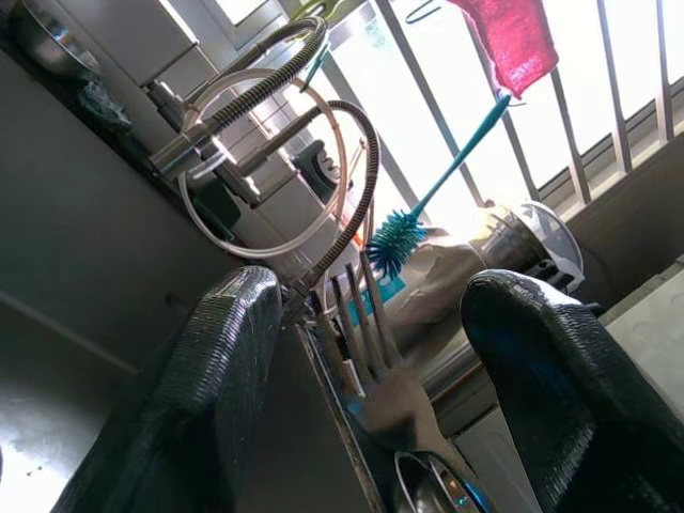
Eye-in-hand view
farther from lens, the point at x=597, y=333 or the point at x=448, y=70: point at x=448, y=70
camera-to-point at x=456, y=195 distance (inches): 28.5
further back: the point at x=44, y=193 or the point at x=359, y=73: point at x=359, y=73
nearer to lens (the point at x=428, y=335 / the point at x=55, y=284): point at x=55, y=284
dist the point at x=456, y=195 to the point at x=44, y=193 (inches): 22.6
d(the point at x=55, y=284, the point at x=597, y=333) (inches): 22.3
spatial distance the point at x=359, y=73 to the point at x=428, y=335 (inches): 14.9
